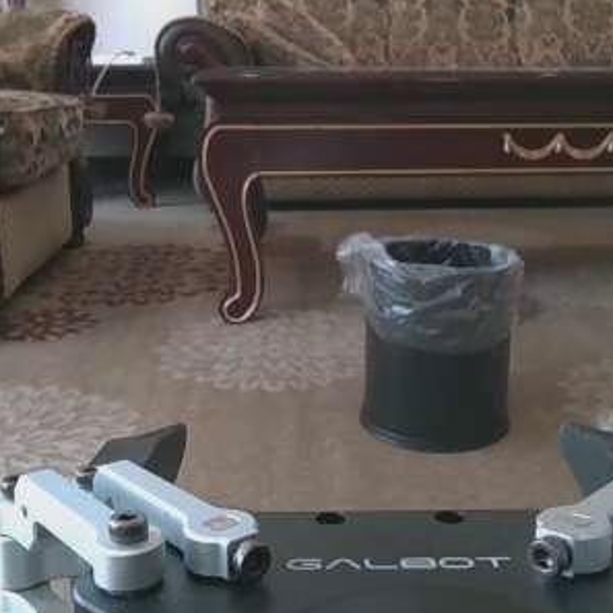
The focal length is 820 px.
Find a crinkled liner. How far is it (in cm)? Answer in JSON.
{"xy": [442, 296], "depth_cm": 108.3}
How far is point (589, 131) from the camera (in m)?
1.648
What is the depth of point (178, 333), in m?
1.624
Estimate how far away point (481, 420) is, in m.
1.153
